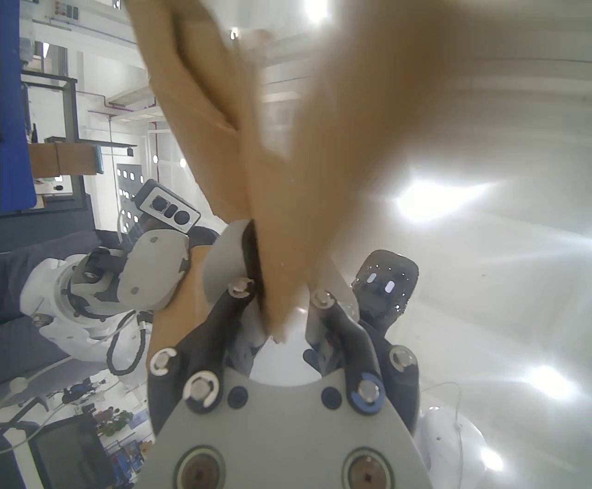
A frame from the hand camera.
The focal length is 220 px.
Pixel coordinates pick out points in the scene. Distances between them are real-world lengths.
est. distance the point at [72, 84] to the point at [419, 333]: 549 centimeters.
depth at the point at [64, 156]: 52 centimeters.
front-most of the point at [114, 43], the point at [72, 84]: The point at [72, 84].
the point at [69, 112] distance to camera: 125 centimeters.
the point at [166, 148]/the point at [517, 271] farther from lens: The point at [166, 148].
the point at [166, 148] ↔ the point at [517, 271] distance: 1139 centimeters.
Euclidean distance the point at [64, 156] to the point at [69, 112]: 122 centimeters.
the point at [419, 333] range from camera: 414 centimeters.
